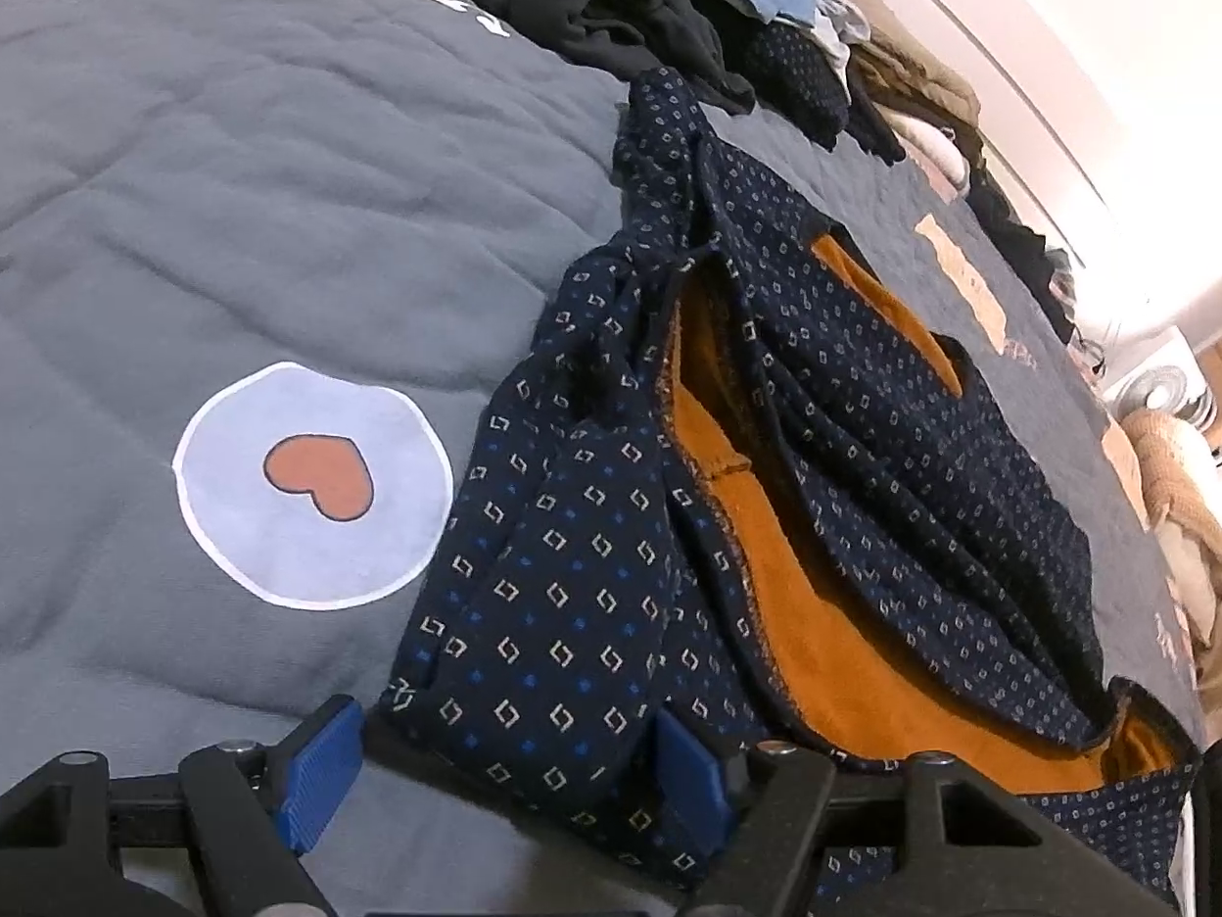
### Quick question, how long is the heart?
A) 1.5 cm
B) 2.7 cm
B

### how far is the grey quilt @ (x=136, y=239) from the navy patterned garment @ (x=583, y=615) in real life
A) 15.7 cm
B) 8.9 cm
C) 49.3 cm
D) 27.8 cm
A

